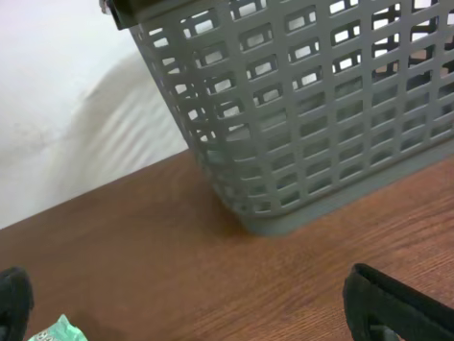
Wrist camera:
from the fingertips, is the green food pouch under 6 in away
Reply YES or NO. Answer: NO
